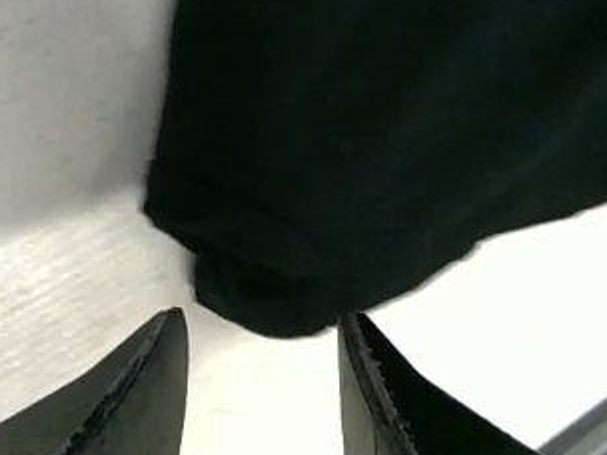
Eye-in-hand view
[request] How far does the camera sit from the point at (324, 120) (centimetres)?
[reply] Roughly 17.8 centimetres.
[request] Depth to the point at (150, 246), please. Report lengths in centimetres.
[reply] 18.6 centimetres, roughly.
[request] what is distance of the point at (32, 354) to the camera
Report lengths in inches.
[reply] Looks like 7.2 inches.
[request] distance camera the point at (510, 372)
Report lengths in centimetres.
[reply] Maybe 29.1 centimetres.
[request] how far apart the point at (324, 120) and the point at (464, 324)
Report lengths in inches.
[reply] Just about 4.4 inches.
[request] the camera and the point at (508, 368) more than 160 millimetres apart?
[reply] Yes
